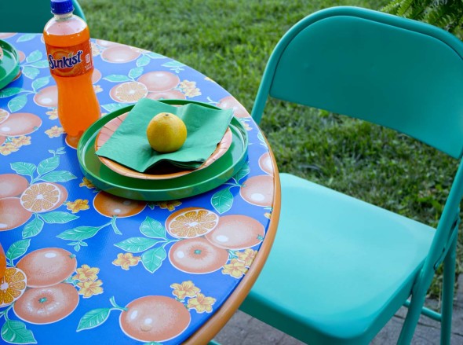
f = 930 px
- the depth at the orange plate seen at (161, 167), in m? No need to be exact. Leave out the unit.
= 1.48
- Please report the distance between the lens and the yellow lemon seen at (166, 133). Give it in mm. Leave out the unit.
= 1482
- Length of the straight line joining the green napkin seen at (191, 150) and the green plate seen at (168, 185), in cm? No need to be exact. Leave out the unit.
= 9
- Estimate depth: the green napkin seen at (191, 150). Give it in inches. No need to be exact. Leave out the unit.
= 59
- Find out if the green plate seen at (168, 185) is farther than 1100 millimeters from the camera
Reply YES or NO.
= YES
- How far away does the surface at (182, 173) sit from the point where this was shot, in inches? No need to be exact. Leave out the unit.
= 57
